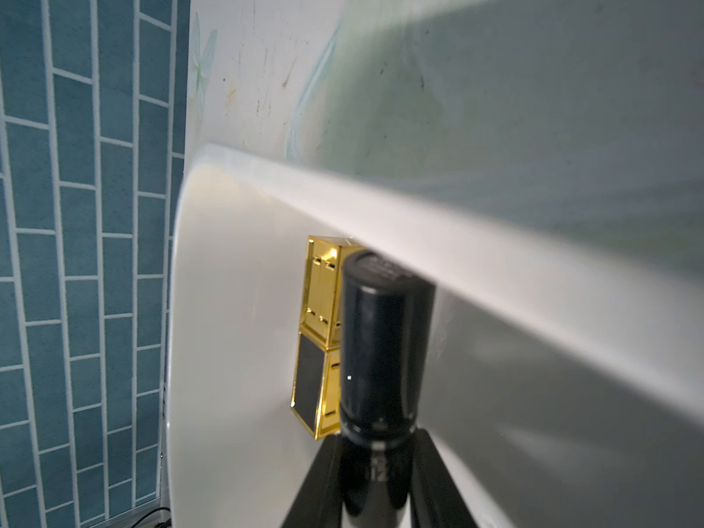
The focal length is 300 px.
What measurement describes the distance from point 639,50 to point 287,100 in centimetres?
17.2

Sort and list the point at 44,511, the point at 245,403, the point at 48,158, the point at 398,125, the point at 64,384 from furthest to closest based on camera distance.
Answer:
the point at 44,511 → the point at 64,384 → the point at 48,158 → the point at 245,403 → the point at 398,125

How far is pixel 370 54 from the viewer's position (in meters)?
0.13

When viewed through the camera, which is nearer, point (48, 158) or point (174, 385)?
point (174, 385)

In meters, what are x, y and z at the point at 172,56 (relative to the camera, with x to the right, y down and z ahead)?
(-0.252, -0.272, 0.444)

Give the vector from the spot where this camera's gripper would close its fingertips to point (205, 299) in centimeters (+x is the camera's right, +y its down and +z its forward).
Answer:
(-6.8, -3.9, 3.6)

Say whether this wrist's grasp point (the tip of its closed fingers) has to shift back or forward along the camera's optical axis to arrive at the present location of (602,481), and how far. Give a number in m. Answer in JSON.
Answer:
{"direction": "back", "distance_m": 0.029}

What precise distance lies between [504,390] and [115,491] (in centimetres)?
81.7

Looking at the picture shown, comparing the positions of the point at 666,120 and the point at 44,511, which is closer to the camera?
the point at 666,120

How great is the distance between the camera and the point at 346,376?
6.5 centimetres

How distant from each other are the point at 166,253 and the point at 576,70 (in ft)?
1.88

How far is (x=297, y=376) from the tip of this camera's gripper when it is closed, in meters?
0.05

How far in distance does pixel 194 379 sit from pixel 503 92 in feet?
0.52

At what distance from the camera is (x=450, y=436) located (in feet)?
0.32

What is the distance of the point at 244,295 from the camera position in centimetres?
13.7

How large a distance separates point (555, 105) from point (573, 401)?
0.07 m

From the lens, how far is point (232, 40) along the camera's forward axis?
0.868 ft

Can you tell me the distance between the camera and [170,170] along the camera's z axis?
483mm

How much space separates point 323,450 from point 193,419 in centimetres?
9.8

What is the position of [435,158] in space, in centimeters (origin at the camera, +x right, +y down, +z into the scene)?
(3.0, -3.4, 10.3)

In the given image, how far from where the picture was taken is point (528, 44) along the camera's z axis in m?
0.08

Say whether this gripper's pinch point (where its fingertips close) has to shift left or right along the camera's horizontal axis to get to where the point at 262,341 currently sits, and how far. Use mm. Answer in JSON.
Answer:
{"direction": "left", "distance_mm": 51}

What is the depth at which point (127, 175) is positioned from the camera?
0.45 meters

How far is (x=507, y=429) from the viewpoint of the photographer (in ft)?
0.27

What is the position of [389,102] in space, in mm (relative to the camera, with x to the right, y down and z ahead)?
(16, -61, 121)

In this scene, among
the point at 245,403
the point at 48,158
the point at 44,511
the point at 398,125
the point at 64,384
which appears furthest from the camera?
the point at 44,511

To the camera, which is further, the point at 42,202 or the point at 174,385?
the point at 42,202
